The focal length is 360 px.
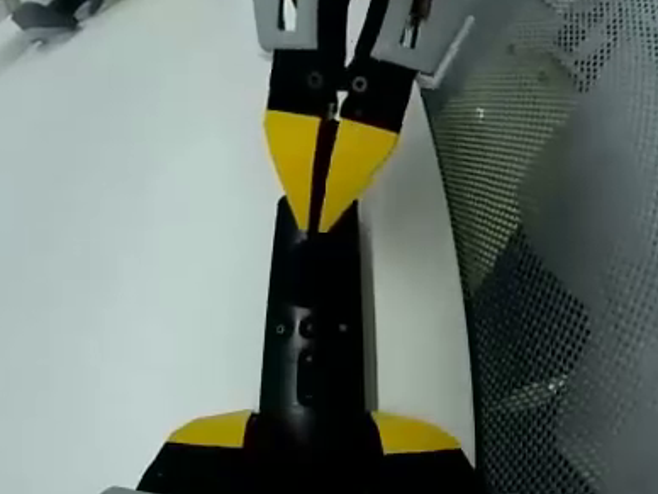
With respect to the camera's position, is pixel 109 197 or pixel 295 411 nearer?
pixel 295 411

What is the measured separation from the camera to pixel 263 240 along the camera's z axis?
176 mm

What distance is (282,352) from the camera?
129mm

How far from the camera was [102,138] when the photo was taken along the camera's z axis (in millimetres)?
220

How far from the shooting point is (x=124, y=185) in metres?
0.194

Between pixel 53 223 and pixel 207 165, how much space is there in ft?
0.364

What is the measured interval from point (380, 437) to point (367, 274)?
0.086 meters

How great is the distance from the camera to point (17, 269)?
16.1 cm

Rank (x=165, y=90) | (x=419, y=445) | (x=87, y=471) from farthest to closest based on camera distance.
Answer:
(x=165, y=90)
(x=87, y=471)
(x=419, y=445)

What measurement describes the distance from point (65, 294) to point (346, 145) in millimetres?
164

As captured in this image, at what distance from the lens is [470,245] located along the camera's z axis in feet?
0.632

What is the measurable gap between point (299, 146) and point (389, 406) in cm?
10.8

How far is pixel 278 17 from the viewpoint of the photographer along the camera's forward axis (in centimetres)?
11.1

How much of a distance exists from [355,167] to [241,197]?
0.083m

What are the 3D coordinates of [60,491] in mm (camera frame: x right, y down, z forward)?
(-123, 116, 101)

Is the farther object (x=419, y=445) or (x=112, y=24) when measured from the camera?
(x=112, y=24)

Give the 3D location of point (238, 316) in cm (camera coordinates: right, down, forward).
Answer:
(-4.0, 3.1, 15.5)

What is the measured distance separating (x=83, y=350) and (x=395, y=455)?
14.9 cm

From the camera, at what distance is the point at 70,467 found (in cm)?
10.9

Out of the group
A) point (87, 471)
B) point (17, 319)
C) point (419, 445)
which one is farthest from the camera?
point (17, 319)

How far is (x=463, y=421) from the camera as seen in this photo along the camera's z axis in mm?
130

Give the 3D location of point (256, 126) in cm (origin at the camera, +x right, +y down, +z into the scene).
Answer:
(-4.6, -7.8, 22.0)

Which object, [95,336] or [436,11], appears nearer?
[436,11]
